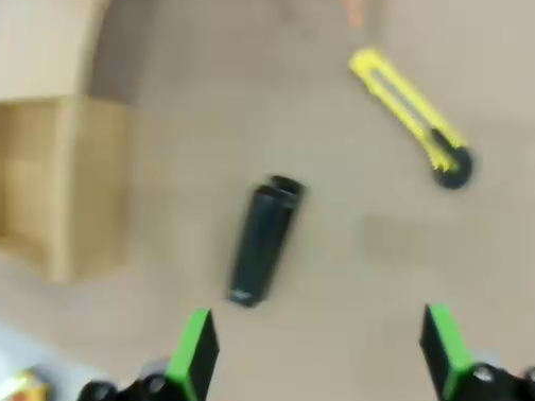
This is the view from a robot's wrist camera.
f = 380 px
- What is the true length of the stapler at (262, 240), not its size in pixels?
- 123mm.
- How far is the box at (37, 154) from me, looking through this camera?
- 414mm.
- distance camera the stapler at (262, 240)
- 311mm.
